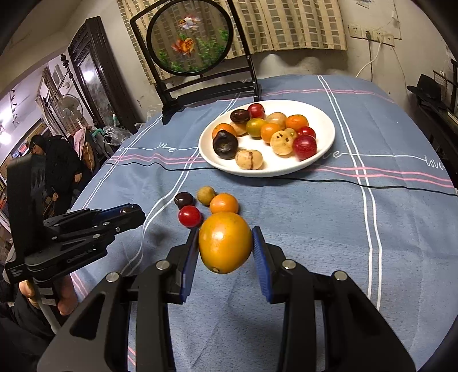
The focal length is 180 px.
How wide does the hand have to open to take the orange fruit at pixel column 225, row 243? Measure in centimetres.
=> It's about 3.4cm across.
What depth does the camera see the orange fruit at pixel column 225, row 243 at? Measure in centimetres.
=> 9.8cm or so.
